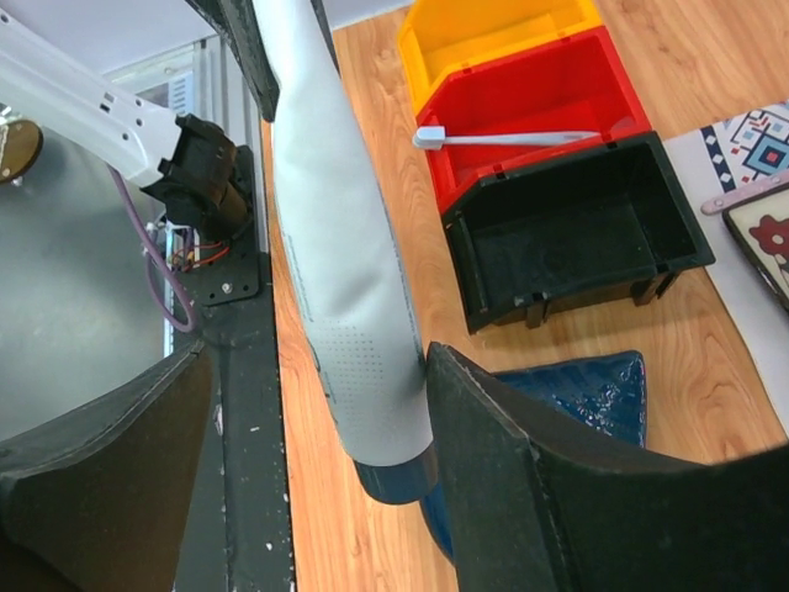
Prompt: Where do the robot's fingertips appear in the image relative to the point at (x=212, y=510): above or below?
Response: In the image, the robot's fingertips are above the point at (x=212, y=510).

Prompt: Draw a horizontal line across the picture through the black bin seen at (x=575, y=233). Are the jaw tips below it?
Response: Yes.

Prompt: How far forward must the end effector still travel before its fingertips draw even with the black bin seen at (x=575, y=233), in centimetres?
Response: The gripper's remaining advance to be level with the black bin seen at (x=575, y=233) is 27.4 cm.

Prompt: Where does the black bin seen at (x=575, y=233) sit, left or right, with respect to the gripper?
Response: To bring the tool in line with the black bin seen at (x=575, y=233), nudge it right.

